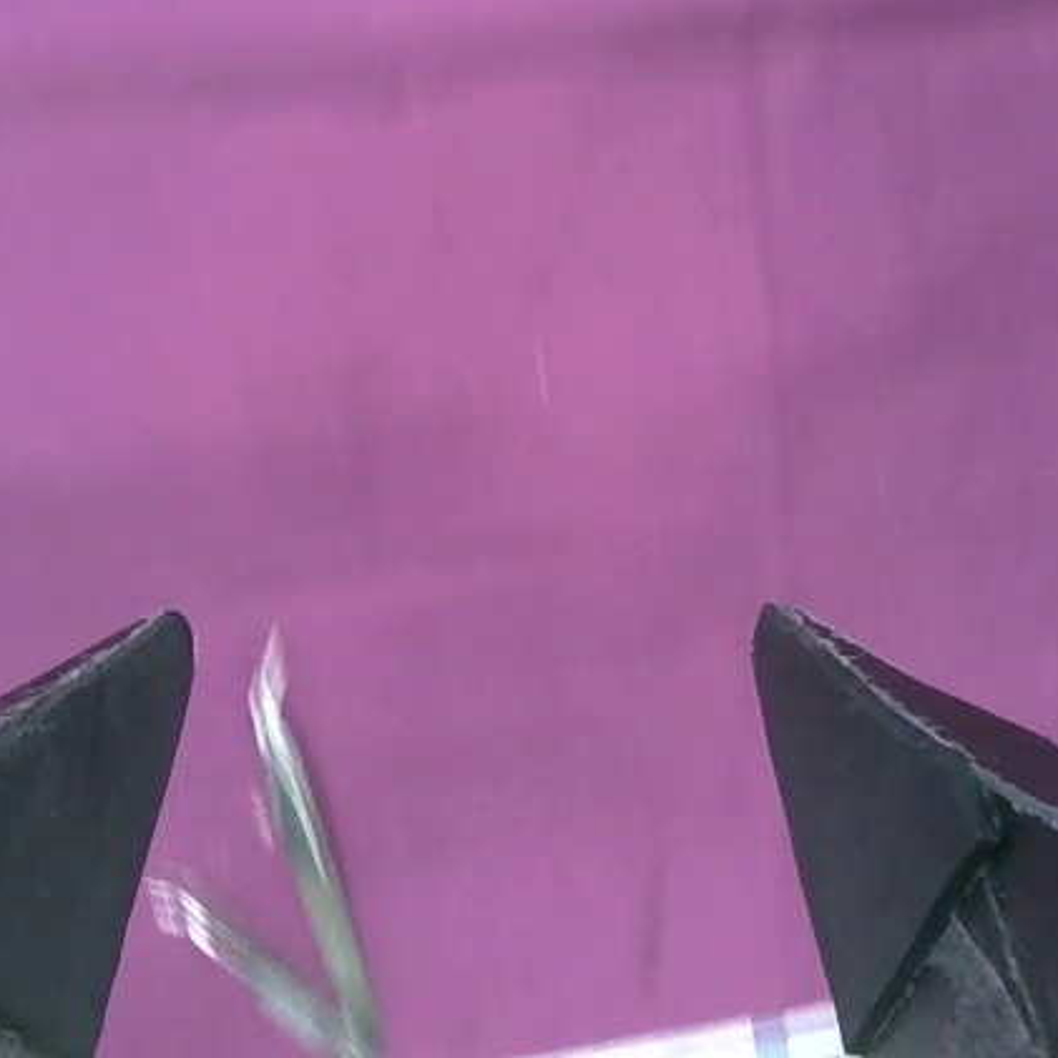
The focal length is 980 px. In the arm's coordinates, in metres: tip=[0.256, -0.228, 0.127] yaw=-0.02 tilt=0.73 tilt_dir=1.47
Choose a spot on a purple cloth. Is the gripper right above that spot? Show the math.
Purple cloth: at (488, 267)
Spot straight below the gripper: (463, 507)
Gap right in the picture ≈ 0.006 m
Gap up in the picture ≈ 0.062 m
Picture right, in the arm's axes = (cos(yaw), sin(yaw)) = (cos(-0.02), sin(-0.02)) = (1.000, -0.020)
Picture up, in the arm's axes = (-sin(yaw), cos(yaw)) = (0.020, 1.000)
Move = gap right × picture right + gap up × picture up = 0.006 × (1.000, -0.020) + 0.062 × (0.020, 1.000) = (0.007, 0.062) m
Target = tip + move = (0.256, -0.228) + (0.007, 0.062) = (0.263, -0.166) m
Distance to move = √(0.007² + 0.062²) = 0.062 m
Lined up (within 0.02 m)? 0.062 ≥ 0.02, so no
